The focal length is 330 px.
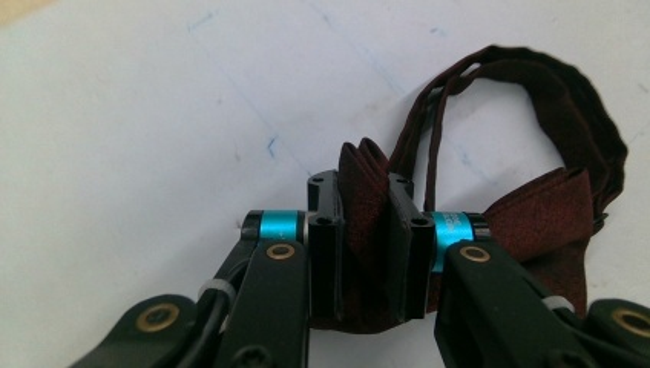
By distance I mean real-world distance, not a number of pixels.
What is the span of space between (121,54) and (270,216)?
0.116 metres

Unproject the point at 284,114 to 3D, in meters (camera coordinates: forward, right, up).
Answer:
(0.139, -0.017, 0.029)

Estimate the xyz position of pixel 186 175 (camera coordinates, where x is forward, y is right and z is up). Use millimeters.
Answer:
(130, -54, 3)

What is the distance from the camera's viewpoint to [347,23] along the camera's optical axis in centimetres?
15.4

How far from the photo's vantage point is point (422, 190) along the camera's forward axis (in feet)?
0.413

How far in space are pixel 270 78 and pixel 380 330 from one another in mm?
108

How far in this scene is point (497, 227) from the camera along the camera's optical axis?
9.9 centimetres

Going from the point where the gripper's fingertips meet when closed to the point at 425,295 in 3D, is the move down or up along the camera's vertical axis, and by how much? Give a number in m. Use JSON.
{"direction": "down", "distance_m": 0.018}

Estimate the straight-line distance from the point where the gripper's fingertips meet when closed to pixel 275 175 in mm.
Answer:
36

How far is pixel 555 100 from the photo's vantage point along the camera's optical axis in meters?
0.123

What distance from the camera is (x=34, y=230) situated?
4.80 inches

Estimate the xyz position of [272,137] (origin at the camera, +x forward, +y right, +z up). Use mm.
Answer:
(136, -22, 19)

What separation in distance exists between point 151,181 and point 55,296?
5.0 centimetres

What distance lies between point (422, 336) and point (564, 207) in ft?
0.205

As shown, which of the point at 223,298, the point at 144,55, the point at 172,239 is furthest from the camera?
the point at 144,55

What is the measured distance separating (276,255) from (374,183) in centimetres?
3.9

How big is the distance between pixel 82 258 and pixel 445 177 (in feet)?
0.462

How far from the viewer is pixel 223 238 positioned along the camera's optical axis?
124 mm

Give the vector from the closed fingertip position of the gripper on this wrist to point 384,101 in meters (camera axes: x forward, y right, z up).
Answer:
(0.029, 0.016, 0.043)

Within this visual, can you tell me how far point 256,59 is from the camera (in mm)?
146

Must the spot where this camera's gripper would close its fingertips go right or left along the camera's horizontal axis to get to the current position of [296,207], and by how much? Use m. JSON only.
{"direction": "left", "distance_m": 0.021}

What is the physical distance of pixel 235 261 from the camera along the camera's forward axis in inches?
2.93

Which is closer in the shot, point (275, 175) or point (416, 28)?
point (275, 175)

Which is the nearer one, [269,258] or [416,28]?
[269,258]

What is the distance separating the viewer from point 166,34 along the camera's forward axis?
148 mm

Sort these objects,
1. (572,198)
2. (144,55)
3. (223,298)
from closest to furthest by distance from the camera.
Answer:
(223,298) < (572,198) < (144,55)
